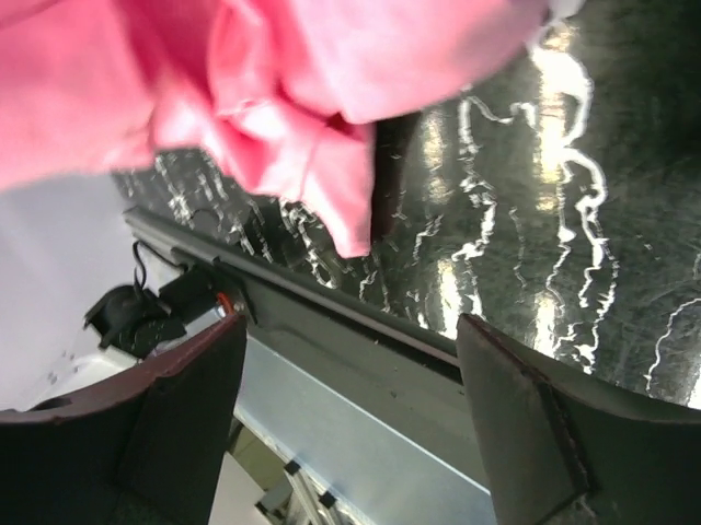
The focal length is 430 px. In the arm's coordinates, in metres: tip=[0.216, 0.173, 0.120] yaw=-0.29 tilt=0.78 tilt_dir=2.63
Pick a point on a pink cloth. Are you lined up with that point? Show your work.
Pink cloth: at (274, 84)
Going straight down, the gripper lands at: (507, 199)
Offset right in the picture: about -0.116 m
Offset up in the picture: about 0.040 m
Picture right, in the arm's axes = (cos(yaw), sin(yaw)) = (cos(-0.29), sin(-0.29)) = (0.958, -0.286)
Picture up, in the arm's axes = (-sin(yaw), cos(yaw)) = (0.286, 0.958)
Move = offset right * picture right + offset up * picture up = -0.116 * (0.958, -0.286) + 0.040 * (0.286, 0.958) = (-0.100, 0.071) m
Goal = tip + move = (0.216, 0.173) + (-0.100, 0.071) = (0.116, 0.244) m
Distance to move = sqrt((-0.100)^2 + 0.071^2) = 0.123 m
Lined up (within 0.02 m)? 0.123 >= 0.02, so no
